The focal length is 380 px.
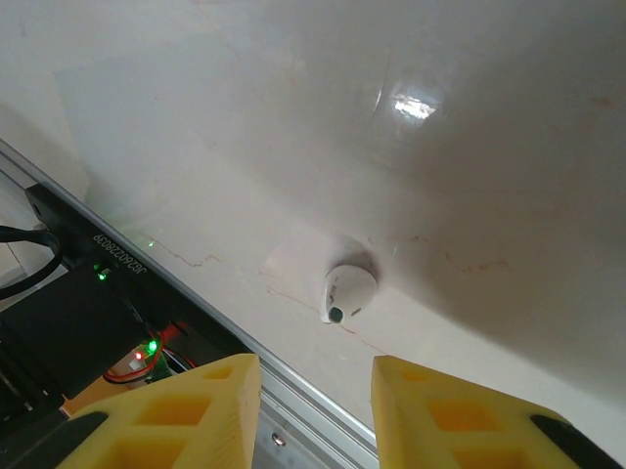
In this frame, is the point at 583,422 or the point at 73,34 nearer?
the point at 583,422

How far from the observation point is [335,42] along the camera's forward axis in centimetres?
7.6

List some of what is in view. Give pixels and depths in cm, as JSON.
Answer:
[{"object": "arm base electronics", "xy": [88, 322], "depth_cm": 20.7}, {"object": "white earbud", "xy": [348, 293], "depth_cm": 10.8}]

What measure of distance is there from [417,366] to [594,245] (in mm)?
41

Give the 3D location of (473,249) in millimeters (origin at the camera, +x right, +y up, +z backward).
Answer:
(36, -4, -83)

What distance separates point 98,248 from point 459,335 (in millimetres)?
211

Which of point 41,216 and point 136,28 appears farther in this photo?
point 41,216

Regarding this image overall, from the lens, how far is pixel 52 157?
0.713 ft

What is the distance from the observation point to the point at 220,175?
0.12 metres

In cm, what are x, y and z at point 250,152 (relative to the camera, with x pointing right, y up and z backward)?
(-1.7, 2.3, -11.0)

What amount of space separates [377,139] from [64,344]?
200 mm

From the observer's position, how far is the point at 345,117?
0.08 meters

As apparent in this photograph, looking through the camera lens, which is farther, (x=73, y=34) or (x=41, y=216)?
(x=41, y=216)

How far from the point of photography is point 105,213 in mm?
213

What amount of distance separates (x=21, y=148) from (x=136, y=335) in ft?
0.47

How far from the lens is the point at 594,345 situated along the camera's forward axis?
0.255ft

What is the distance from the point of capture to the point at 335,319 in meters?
0.11

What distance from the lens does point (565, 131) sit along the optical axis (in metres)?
0.06
